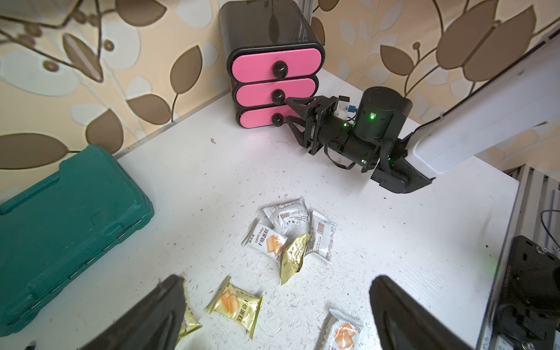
Question: If the gripper were directly over the yellow packet near x=234, y=303 but should be over the white packet near x=343, y=328, which way should it shift to correct the error, right or left?
Answer: Right.

Question: From the camera's perspective, is 'to the right of the white packet near x=343, y=328' a wrong description of where the yellow packet near x=234, y=303 is?
Answer: Yes.

Question: If you pan a magnifier downward starting at the photo's top edge, which of the white packet near x=343, y=328 or the shiny round black ball knob near x=281, y=67 does it pass over first?
Answer: The shiny round black ball knob.

Question: Taking image rows numbered from the top, is the row of the shiny round black ball knob near x=281, y=67 minus the row of the yellow packet near x=234, y=303 negative or positive?
Answer: Negative.

